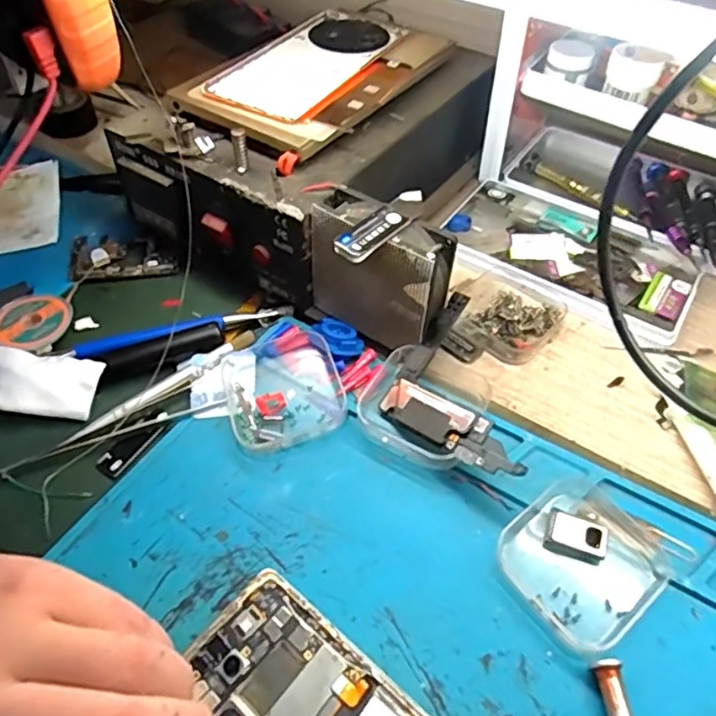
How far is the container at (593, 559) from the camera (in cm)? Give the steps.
Edges: (528, 505), (633, 625)
Actual span ≈ 7.5 cm
Span in the image = √((633 − 528)² + (625 − 505)²) = 159 px
Focal length ≈ 610 px
Distance from the camera = focal length × actual span ÷ span in the image = 610 × 7.5 ÷ 159 = 28.8 cm
